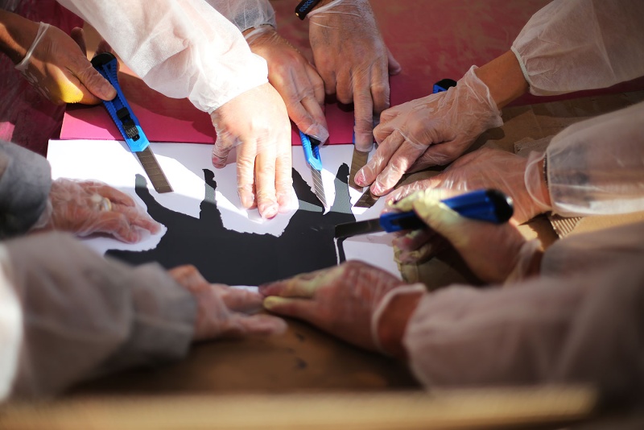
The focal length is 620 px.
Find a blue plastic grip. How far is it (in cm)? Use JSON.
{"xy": [460, 205], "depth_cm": 59.2}
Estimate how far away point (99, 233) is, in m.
0.662
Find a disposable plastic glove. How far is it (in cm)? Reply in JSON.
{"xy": [487, 177], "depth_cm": 71.0}
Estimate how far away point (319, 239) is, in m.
0.692
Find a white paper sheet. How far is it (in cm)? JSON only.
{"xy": [192, 188], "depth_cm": 71.7}
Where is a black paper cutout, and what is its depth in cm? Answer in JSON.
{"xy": [245, 246], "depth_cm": 67.9}
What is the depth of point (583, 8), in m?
0.696
